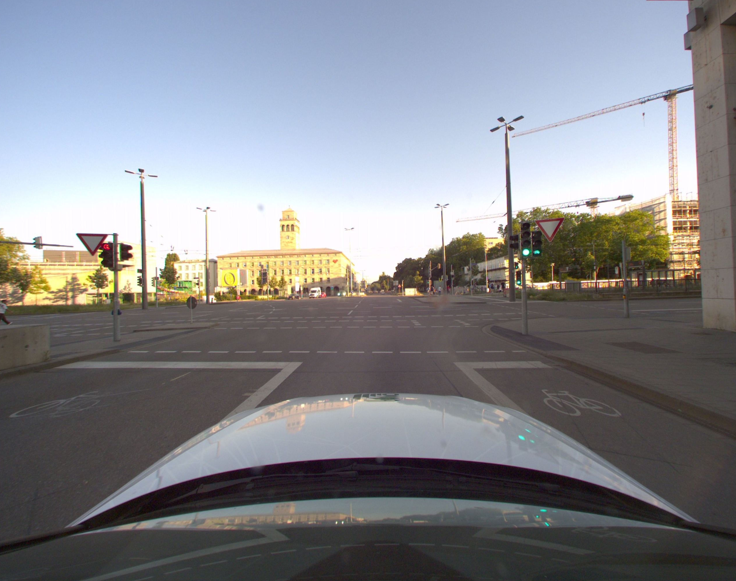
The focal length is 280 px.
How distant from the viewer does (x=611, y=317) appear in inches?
501

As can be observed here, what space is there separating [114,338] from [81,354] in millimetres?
4547

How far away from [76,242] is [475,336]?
1336cm

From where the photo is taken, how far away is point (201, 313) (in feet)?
77.6

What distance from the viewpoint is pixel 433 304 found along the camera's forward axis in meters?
24.4

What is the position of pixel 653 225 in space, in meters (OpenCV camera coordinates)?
(62.43, -13.97, 60.11)

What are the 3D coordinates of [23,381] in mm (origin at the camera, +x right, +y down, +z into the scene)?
(-6214, 1616, 5192)

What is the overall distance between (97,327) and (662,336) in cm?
2547

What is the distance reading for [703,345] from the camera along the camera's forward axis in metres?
6.72

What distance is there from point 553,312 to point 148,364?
59.6ft

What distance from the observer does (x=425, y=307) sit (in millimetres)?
21213

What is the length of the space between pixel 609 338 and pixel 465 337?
3.96m

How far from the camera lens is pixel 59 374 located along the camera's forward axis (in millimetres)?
5569

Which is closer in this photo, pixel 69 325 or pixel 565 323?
pixel 565 323

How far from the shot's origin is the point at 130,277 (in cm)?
6258

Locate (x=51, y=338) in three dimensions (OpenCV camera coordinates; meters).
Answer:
(-6.77, 1.02, 6.13)

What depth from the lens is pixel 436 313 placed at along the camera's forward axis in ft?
54.9

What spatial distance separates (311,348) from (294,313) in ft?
40.6

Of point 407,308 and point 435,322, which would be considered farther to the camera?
point 407,308

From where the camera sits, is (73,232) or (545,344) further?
(73,232)

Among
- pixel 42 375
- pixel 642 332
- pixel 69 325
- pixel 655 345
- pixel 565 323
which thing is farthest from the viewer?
pixel 69 325

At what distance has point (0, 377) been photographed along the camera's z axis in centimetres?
509

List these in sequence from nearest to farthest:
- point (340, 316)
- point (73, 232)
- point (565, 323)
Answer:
1. point (73, 232)
2. point (565, 323)
3. point (340, 316)
